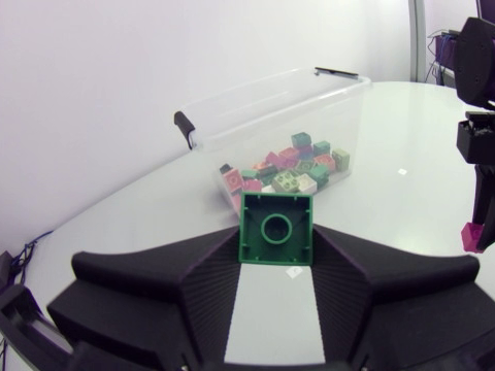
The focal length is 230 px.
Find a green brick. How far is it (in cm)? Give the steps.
Position in the image: (276, 229)
Endpoints: (274, 263), (277, 193)
Apparent size = √((277 − 274)² + (263 − 193)²) = 70 px
Actual size ≈ 3.1 cm
Depth = focal length × actual size / apparent size = 230 × 3.1 / 70 = 10.2 cm
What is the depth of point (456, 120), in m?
0.54
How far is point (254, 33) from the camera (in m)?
0.61
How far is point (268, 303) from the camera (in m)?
0.25
